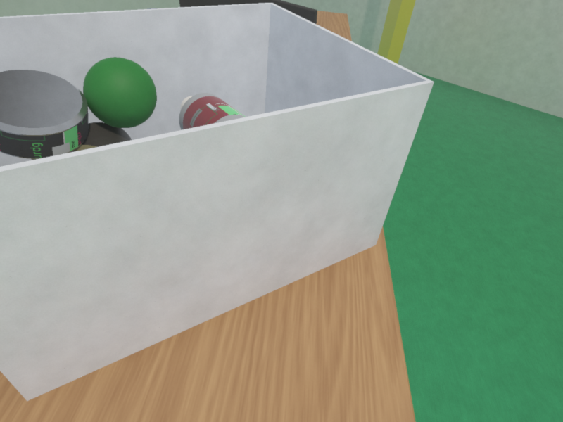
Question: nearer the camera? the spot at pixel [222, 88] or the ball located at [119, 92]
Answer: the ball located at [119, 92]

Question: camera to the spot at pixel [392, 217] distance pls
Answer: 182.3 centimetres

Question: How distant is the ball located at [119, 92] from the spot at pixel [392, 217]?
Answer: 164.5 centimetres

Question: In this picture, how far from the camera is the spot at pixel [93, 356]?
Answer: 32.5 centimetres

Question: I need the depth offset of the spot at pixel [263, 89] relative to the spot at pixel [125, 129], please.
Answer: 8.1 centimetres

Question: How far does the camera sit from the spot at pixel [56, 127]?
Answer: 30.7 centimetres

